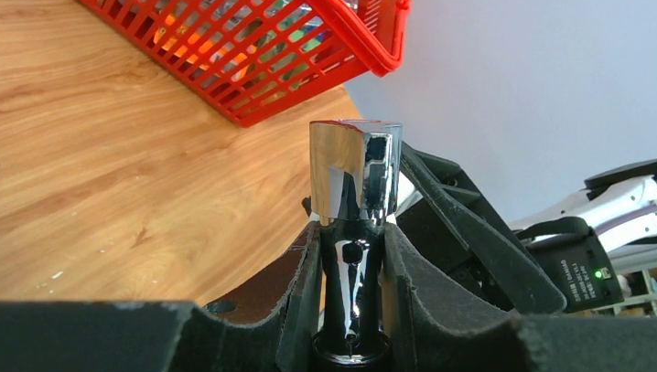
Question: is pixel (306,148) nearer to camera compared to pixel (134,65)
Answer: No.

Question: Please give distance of pixel (306,148) from pixel (568,273). In centimetres, please. Tell me briefly.
Answer: Around 44 cm.

Question: Has pixel (167,207) got more than 20 cm of space between it and the camera?
Answer: Yes.

Question: Measure how far pixel (487,156) and pixel (134,65) are from each other. In centimetres, please. Tell me briefly.
Answer: About 62 cm.

